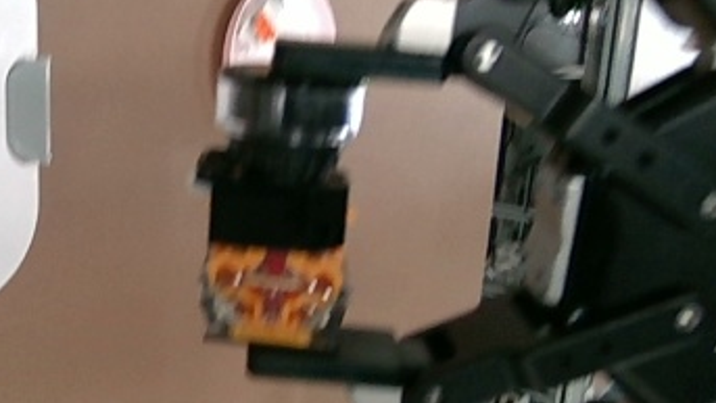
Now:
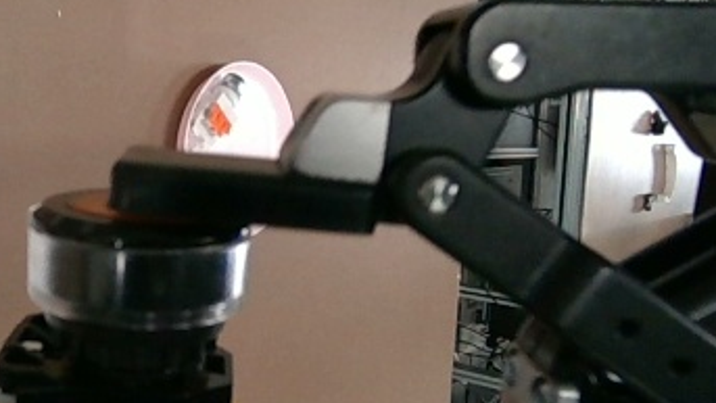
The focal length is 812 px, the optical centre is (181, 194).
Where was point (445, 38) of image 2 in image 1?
moved
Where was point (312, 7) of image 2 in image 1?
out of view
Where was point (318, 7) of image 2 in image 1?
out of view
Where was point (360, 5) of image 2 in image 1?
out of view
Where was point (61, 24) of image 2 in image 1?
out of view
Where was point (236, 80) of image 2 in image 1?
out of view
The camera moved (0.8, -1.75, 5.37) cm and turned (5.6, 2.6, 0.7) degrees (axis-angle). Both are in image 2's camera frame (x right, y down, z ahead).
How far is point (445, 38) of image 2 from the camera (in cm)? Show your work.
Match in image 1: it moved, so can't triangulate
Depth by eye ≈ 11.2 cm
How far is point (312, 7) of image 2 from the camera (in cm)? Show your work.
Match in image 1: out of view, so can't triangulate
Depth by eye ≈ 93.3 cm
